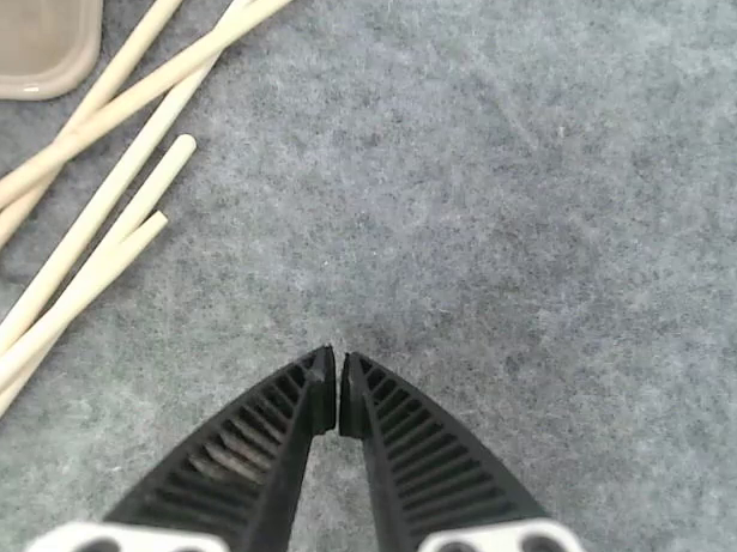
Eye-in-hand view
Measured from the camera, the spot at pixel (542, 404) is 6.1 inches away.
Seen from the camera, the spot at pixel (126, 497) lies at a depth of 3.3 inches.
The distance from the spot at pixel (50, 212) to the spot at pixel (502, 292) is 5.3 inches.
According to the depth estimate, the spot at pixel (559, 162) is 6.9 inches from the camera.
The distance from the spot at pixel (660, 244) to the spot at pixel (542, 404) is 2.6 inches.
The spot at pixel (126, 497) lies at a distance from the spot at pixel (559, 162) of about 6.0 inches.
